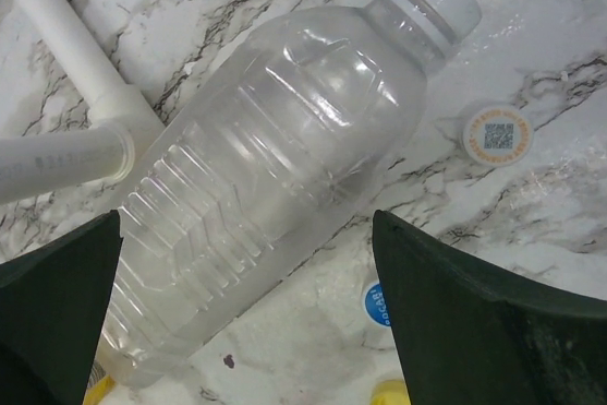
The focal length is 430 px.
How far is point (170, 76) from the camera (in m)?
0.256
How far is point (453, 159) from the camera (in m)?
0.212
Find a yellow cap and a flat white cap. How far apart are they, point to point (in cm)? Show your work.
Yellow cap: pixel (392, 404), depth: about 24.1 cm
Flat white cap: pixel (497, 131), depth: about 19.2 cm
Difference in the image plane: about 15.4 cm
Depth difference = 24.1 - 19.2 = 4.9 cm
Total distance = sqrt(difference in the image plane^2 + depth difference^2) = sqrt(15.4^2 + 4.9^2) = 16.2 cm
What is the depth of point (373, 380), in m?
0.246
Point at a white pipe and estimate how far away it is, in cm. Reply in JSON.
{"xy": [50, 22], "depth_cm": 24.6}
